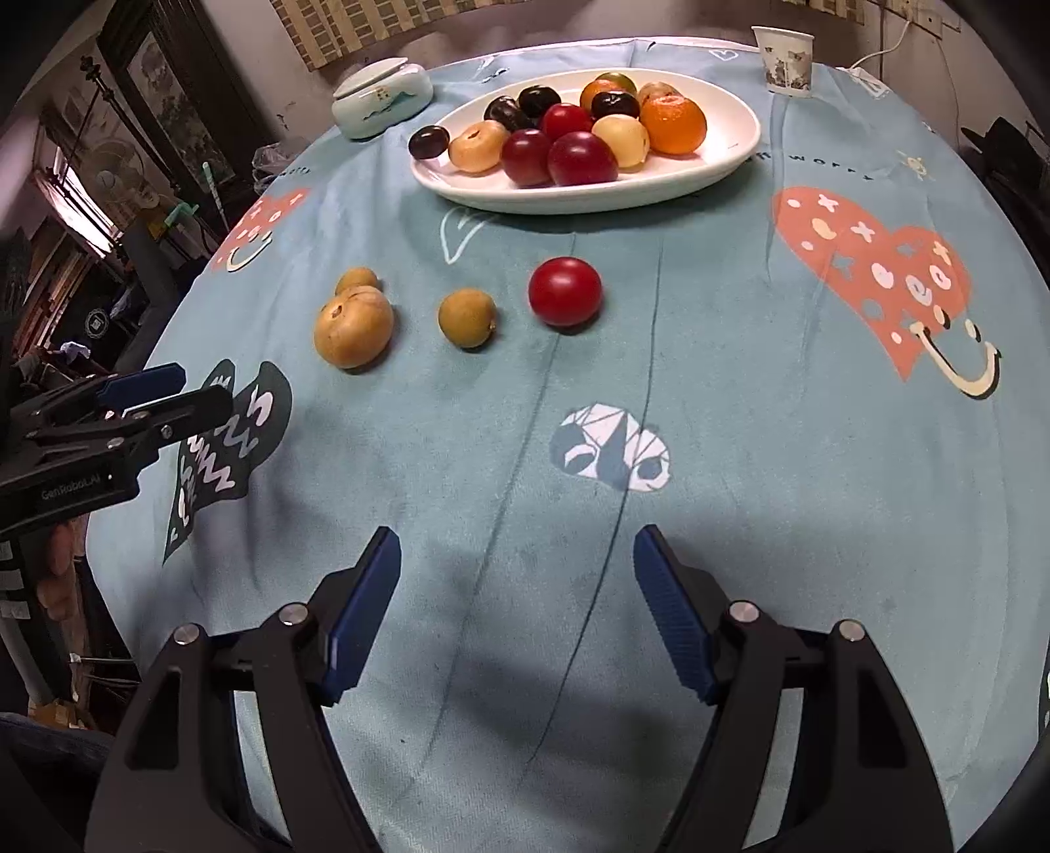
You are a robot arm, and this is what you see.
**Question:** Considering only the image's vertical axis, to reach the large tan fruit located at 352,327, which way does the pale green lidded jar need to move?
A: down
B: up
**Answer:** A

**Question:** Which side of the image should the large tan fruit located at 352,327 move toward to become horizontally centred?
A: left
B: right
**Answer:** B

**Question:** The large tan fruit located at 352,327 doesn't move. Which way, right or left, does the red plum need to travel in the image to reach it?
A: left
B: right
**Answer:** A

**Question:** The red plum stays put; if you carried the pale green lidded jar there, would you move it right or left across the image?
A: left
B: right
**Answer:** B

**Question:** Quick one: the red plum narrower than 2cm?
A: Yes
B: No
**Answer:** B

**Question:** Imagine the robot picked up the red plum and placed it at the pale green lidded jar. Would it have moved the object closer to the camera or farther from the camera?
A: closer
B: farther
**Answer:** B

